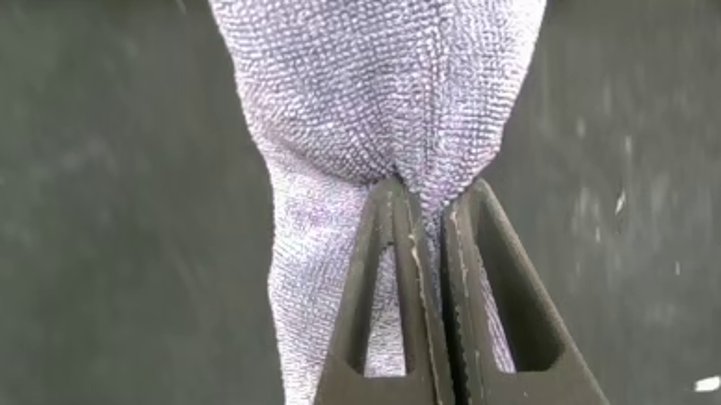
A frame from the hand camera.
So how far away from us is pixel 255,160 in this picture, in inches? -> approx. 12.0 in
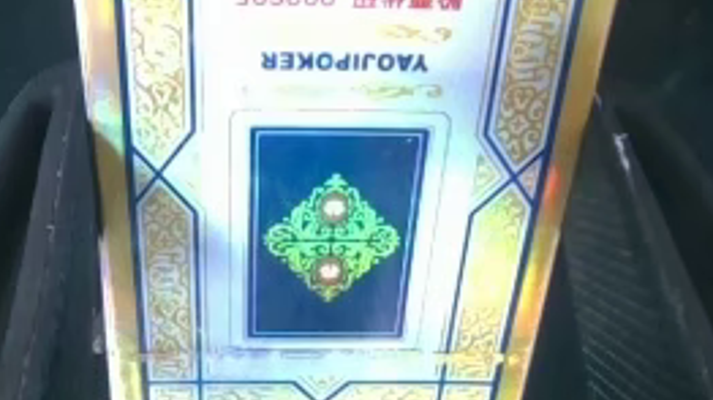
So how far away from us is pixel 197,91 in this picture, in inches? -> approx. 4.4 in
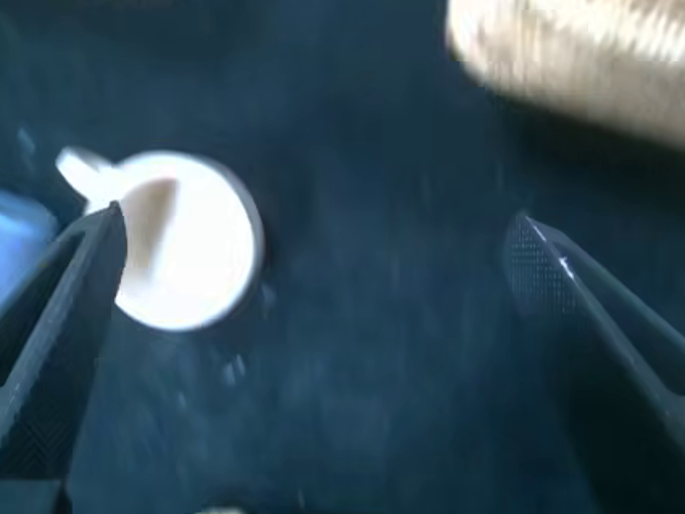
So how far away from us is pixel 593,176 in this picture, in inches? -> approx. 7.9 in
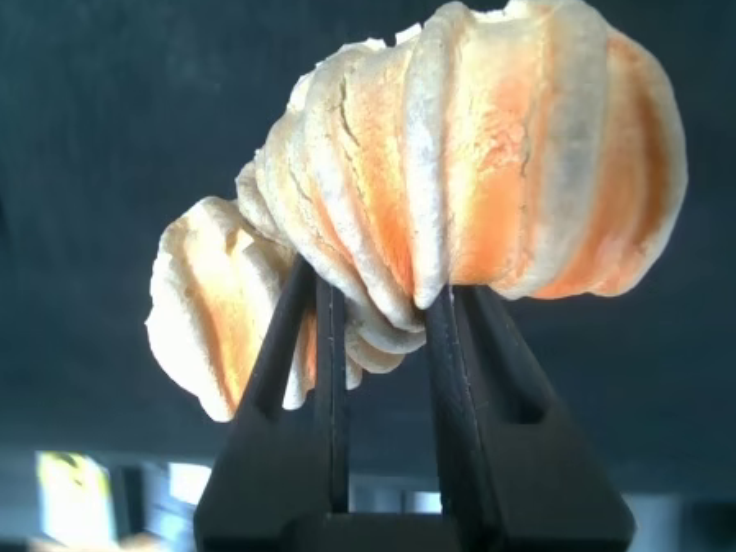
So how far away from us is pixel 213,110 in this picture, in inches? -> approx. 8.0 in
